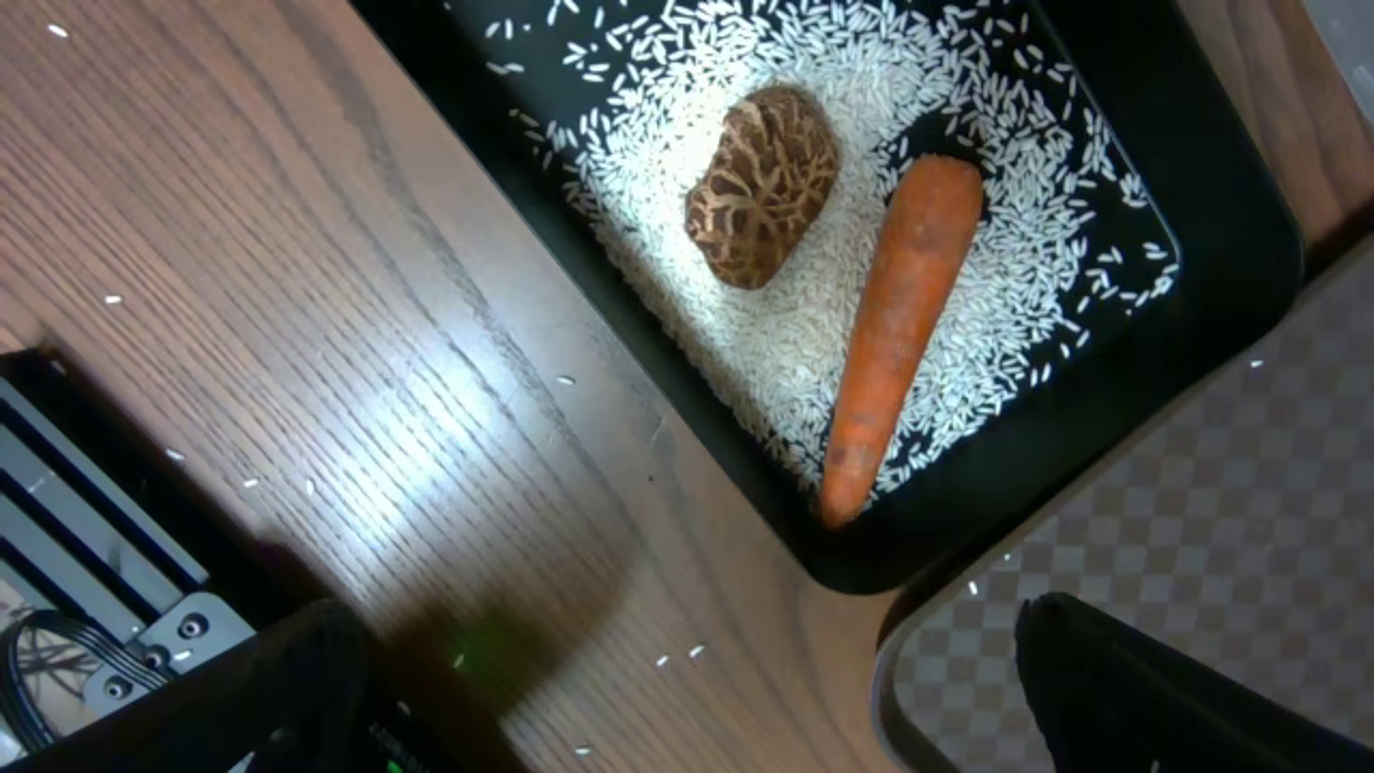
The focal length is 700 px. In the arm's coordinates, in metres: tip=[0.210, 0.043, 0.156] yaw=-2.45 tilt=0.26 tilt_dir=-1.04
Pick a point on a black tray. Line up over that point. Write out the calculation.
Black tray: pixel (967, 501)
Where the gripper would land: (671, 391)
Error right in the image ≈ 0.110 m
Error up in the image ≈ -0.039 m
Image right, in the arm's axes = (cos(yaw), sin(yaw)) = (cos(-2.45), sin(-2.45)) = (-0.770, -0.638)
Image up, in the arm's axes = (-sin(yaw), cos(yaw)) = (0.638, -0.770)
Move = error right × image right + error up × image up = 0.110 × (-0.770, -0.638) + (-0.039) × (0.638, -0.770) = (-0.110, -0.040) m
New position = tip + move = (0.210, 0.043) + (-0.110, -0.040) = (0.100, 0.003) m
Length of the move = √((-0.110)² + (-0.040)²) = 0.117 m
Lined up to begin with (within 0.02 m)? 0.117 ≥ 0.02, so no
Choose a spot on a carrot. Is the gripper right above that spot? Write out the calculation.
Carrot: pixel (937, 202)
Where the gripper would land: (671, 391)
Error right in the image ≈ 0.083 m
Error up in the image ≈ 0.067 m
Image right, in the arm's axes = (cos(yaw), sin(yaw)) = (cos(-2.45), sin(-2.45)) = (-0.770, -0.638)
Image up, in the arm's axes = (-sin(yaw), cos(yaw)) = (0.638, -0.770)
Move = error right × image right + error up × image up = 0.083 × (-0.770, -0.638) + 0.067 × (0.638, -0.770) = (-0.021, -0.105) m
New position = tip + move = (0.210, 0.043) + (-0.021, -0.105) = (0.189, -0.062) m
Length of the move = √((-0.021)² + (-0.105)²) = 0.107 m
Lined up (within 0.02 m)? 0.107 ≥ 0.02, so no
